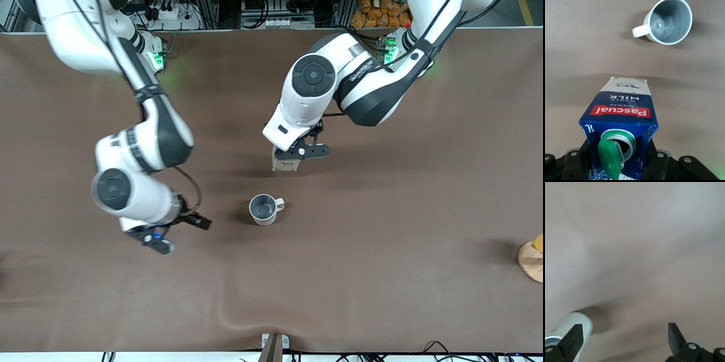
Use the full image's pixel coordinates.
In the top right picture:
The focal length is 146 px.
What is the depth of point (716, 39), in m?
0.37
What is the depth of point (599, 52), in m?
0.37
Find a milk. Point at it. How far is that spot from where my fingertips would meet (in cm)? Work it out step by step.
Where the fingertips would meet: pixel (620, 146), depth ≈ 16.4 cm
Milk: pixel (621, 113), depth ≈ 13.8 cm
Forward = object depth − fingertip depth = 13.8 − 16.4 = -2.6 cm
Right of the fingertips ≈ 0.3 cm
Down from the fingertips ≈ -4.2 cm
Distance = √(forward² + right² + down²) = √((-2.6)² + 0.3² + (-4.2)²) = 4.9 cm
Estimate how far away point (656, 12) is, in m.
0.34
